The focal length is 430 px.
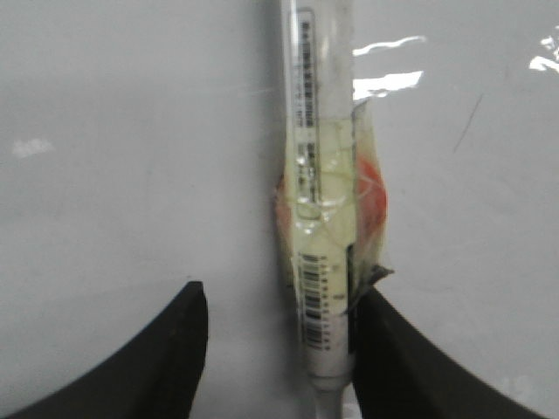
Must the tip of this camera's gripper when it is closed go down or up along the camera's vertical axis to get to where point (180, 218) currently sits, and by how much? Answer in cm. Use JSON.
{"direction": "up", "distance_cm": 2.6}

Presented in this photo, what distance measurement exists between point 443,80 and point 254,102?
5.3 centimetres

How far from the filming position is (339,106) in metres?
0.085

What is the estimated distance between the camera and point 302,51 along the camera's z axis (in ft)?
0.275

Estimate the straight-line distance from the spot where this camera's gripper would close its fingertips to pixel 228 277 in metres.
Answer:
0.019

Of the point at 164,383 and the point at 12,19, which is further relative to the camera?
the point at 12,19

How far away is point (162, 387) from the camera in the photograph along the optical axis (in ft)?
0.236

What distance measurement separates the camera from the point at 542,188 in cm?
12.7

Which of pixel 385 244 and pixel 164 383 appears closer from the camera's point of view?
pixel 164 383

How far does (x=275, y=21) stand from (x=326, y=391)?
0.094m

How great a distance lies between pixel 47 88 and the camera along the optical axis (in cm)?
11.3

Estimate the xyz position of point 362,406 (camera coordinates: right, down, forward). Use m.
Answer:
(0.019, 0.050, 0.101)

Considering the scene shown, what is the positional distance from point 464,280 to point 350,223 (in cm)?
6.0

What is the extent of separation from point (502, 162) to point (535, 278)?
3.8 centimetres

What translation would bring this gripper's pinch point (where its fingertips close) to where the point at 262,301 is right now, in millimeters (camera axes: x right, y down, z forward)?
(-5, -1, 10)

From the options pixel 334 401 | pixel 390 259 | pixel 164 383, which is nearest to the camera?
pixel 164 383

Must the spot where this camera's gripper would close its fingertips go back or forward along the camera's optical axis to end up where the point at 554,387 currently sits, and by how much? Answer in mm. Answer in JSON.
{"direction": "forward", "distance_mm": 22}

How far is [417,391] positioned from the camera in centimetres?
7.0

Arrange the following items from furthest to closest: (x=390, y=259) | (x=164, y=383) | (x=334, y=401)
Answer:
(x=390, y=259), (x=334, y=401), (x=164, y=383)

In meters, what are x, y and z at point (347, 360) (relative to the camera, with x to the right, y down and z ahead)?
(0.015, 0.038, 0.098)

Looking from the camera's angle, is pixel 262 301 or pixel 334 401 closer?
pixel 334 401

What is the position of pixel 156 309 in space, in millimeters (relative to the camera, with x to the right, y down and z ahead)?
(-35, 34, 124)

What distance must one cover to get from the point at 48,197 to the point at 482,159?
121mm

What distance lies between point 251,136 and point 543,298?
0.102 metres

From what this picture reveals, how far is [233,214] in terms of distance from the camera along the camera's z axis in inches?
4.80

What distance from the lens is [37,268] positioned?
0.120m

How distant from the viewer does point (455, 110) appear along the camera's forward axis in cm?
12.2
